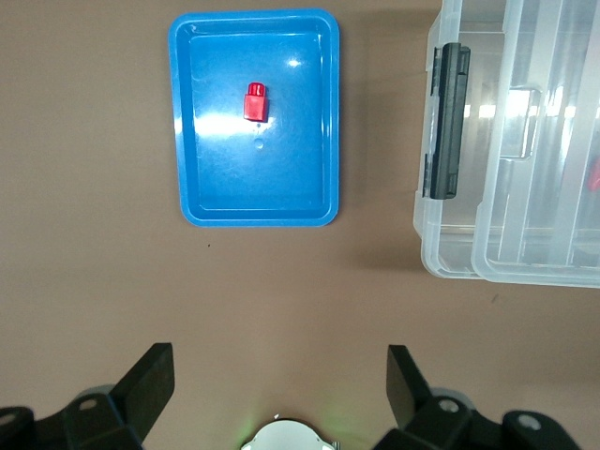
The distance from the camera to pixel [391, 108] is 59 cm.
The distance of pixel [188, 350] from pixel [442, 187] is about 55 cm.
The distance between the camera and pixel [307, 377] comes out to 70 cm.
The 3D distance between pixel [307, 377] and pixel [391, 108] comes to 51 cm.
The camera is separated from pixel [455, 232] by 62 cm.
Straight-line distance, pixel [455, 232] to pixel [84, 289]: 68 cm.
Of pixel [442, 187] and pixel [410, 125], the camera is closer to pixel [442, 187].
Pixel [84, 289] sits 68 cm from the camera.
